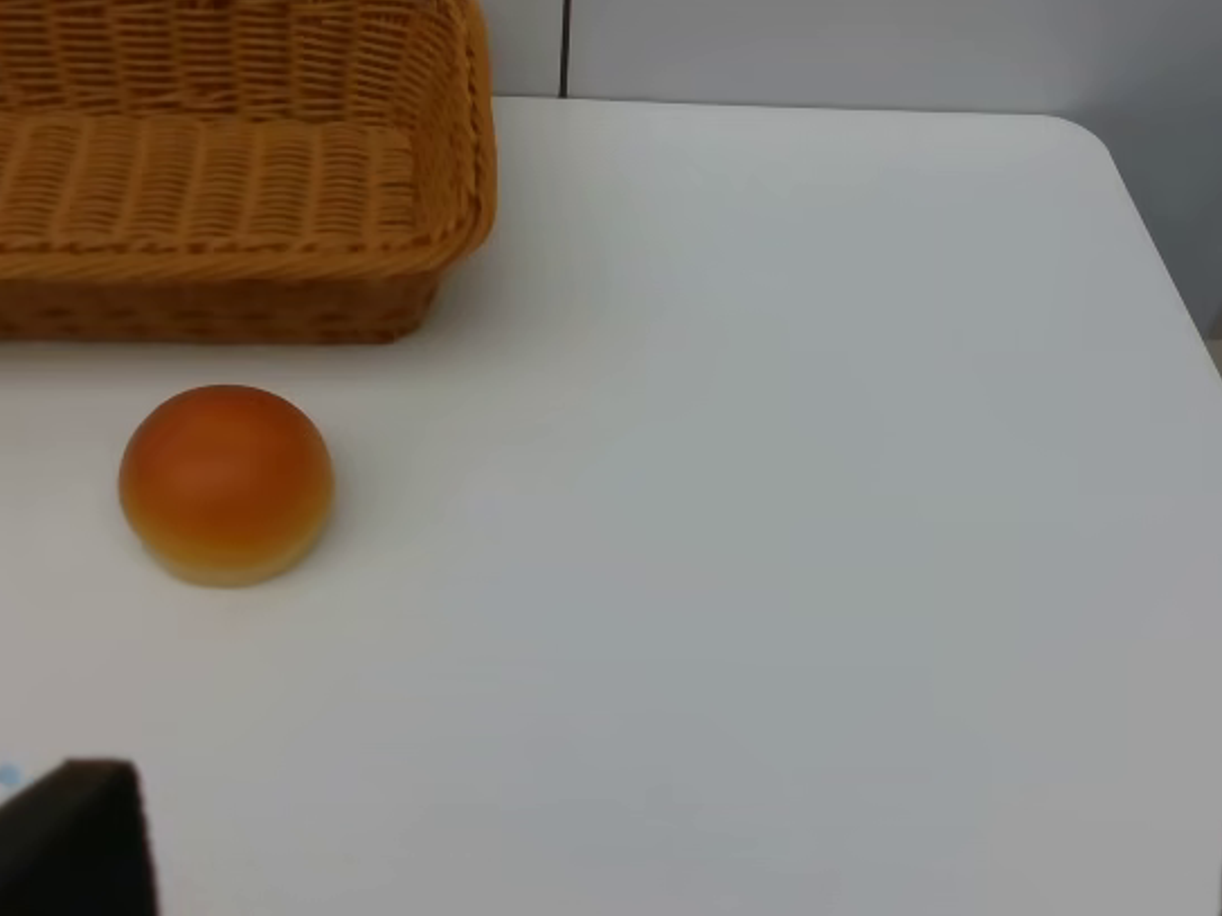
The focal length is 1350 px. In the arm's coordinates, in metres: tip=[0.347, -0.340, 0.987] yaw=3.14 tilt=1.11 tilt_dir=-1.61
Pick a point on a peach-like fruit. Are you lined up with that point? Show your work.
Peach-like fruit: pixel (228, 482)
Going straight down, the gripper lands: below the image
Error right in the image ≈ -0.119 m
Error up in the image ≈ 0.219 m
Image right, in the arm's axes = (cos(yaw), sin(yaw)) = (cos(3.14), sin(3.14)) = (-1.000, 0.002)
Image up, in the arm's axes = (-sin(yaw), cos(yaw)) = (-0.002, -1.000)
Move = error right × image right + error up × image up = -0.119 × (-1.000, 0.002) + 0.219 × (-0.002, -1.000) = (0.119, -0.219) m
Target = tip + move = (0.347, -0.340) + (0.119, -0.219) = (0.466, -0.559) m
Distance to move = √(0.119² + (-0.219)²) = 0.249 m
Lined up (within 0.02 m)? 0.249 ≥ 0.02, so no
